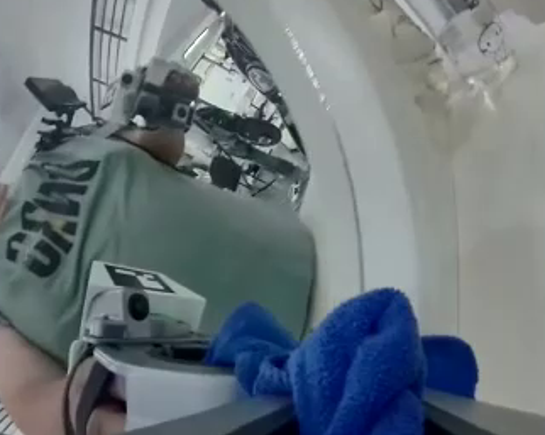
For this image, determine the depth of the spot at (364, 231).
Approximately 13.5 cm
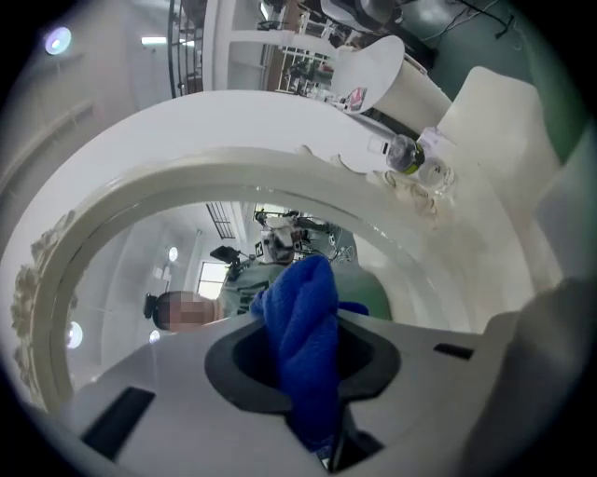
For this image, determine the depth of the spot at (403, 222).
Approximately 16.5 cm
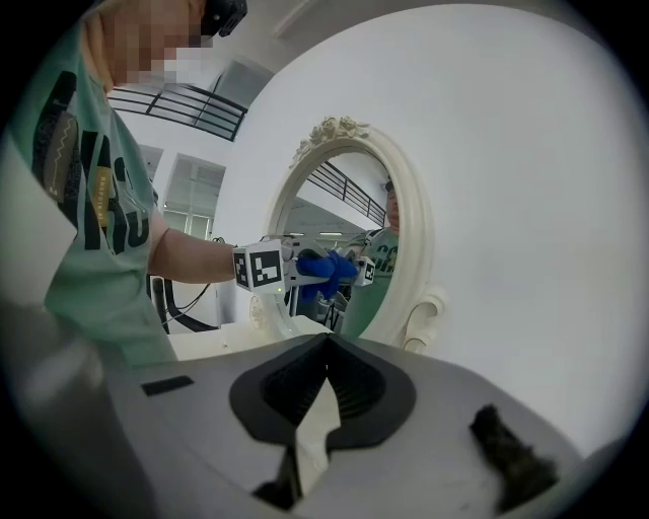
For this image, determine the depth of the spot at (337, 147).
Approximately 36.8 cm
